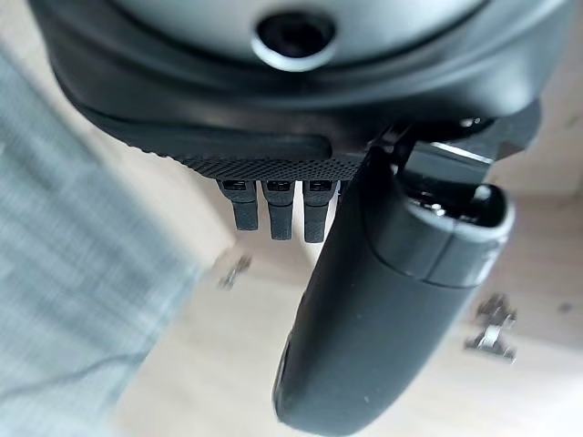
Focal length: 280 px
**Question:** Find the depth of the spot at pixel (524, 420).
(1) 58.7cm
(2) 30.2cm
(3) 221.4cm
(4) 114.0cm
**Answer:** 2

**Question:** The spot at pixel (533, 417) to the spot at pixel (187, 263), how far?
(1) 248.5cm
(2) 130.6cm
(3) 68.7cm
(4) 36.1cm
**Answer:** 3

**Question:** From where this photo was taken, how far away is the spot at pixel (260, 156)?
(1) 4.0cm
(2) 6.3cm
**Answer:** 2

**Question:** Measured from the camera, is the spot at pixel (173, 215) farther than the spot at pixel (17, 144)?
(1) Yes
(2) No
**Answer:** 1

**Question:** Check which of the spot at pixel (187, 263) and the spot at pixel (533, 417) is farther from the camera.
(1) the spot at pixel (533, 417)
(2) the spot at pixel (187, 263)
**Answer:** 2

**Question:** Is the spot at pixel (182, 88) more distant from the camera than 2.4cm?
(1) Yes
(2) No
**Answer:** 1

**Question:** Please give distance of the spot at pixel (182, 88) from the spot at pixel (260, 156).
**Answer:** 2.0cm

